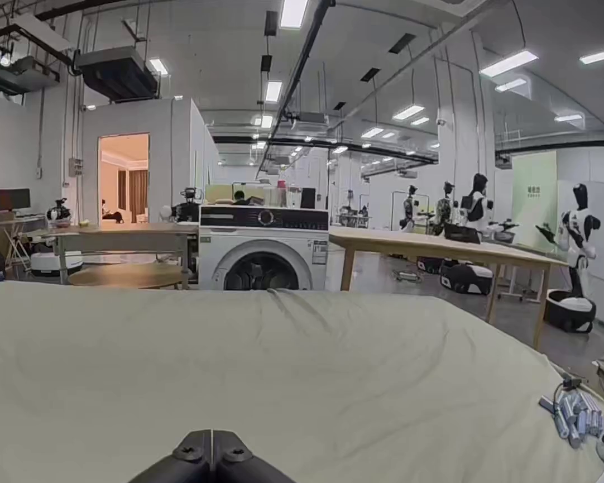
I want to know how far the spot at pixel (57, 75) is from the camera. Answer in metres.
about 4.322 m
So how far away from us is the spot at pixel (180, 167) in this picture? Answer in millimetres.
about 5944 mm
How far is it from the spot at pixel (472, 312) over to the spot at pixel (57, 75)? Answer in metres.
about 7.493 m
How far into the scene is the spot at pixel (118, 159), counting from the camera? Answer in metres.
about 6.145 m
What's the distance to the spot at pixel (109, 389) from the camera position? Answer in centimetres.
about 35.7 cm
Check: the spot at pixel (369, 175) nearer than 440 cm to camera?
no
